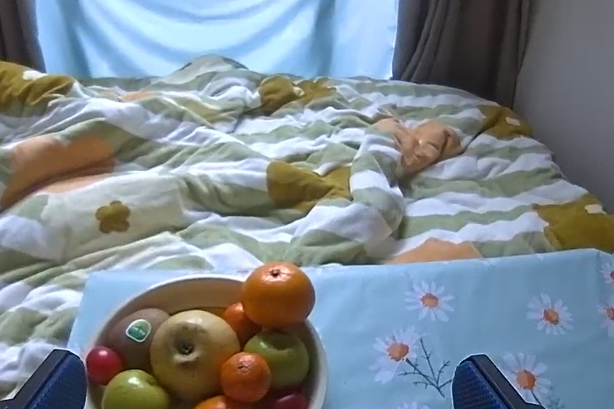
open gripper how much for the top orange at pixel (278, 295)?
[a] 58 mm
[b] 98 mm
[a] 58 mm
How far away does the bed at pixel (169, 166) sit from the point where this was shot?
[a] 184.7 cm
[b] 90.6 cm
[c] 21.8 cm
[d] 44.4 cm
[b] 90.6 cm
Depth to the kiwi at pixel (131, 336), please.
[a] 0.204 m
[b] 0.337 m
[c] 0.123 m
[b] 0.337 m
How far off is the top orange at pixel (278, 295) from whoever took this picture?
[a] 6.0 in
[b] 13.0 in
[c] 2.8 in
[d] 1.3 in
[b] 13.0 in
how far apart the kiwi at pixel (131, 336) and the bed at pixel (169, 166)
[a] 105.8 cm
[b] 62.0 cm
[b] 62.0 cm
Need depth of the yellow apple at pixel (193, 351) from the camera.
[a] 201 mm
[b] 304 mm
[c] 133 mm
[b] 304 mm
